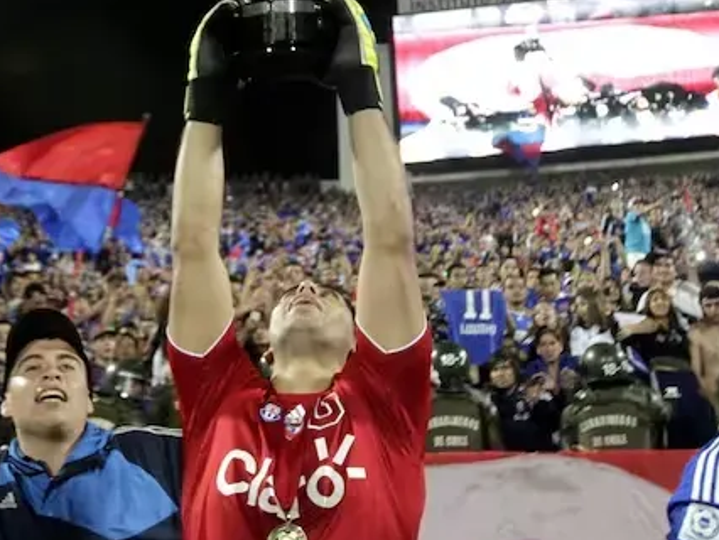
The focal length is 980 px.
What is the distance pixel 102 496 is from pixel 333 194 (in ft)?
102

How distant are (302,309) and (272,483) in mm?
573

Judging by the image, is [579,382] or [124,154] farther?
[124,154]

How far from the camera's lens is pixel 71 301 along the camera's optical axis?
10978mm

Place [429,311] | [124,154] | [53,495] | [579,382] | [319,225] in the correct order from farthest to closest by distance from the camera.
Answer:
[319,225], [124,154], [429,311], [579,382], [53,495]

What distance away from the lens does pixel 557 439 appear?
5706 millimetres

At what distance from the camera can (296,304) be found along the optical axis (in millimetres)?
3007

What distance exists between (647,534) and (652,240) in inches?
331

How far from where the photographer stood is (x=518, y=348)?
7.28m

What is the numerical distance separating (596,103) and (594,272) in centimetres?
2265

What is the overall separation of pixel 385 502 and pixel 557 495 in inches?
75.9

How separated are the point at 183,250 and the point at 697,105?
29696 millimetres

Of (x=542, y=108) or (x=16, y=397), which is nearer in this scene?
(x=16, y=397)

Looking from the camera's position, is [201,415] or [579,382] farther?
[579,382]

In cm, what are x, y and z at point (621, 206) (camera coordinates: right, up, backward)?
(668, 160, -2430)

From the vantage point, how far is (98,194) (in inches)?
409

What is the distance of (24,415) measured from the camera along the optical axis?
358 centimetres

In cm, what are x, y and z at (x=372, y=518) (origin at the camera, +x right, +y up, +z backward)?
(4, -63, -253)

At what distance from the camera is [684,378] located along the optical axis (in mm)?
5623

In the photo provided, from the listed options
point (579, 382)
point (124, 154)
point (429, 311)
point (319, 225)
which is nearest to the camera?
point (579, 382)

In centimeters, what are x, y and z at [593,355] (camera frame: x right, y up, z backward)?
(134, -49, -552)

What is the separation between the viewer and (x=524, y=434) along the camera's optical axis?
5.76 m

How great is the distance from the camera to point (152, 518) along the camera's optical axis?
363 cm
